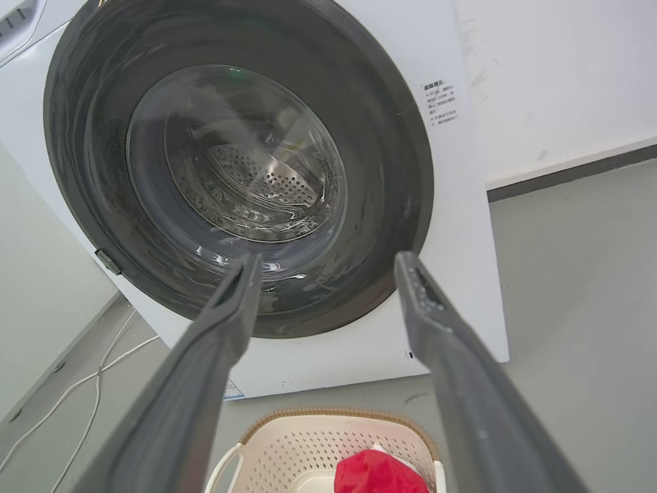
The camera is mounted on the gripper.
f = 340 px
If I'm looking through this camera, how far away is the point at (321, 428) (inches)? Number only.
21.2
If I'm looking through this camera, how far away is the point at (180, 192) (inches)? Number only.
20.3
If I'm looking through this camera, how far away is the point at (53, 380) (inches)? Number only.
44.0
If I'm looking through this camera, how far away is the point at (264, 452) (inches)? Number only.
21.4
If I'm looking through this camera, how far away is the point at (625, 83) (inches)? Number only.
33.4
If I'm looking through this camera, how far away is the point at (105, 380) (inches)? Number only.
42.0
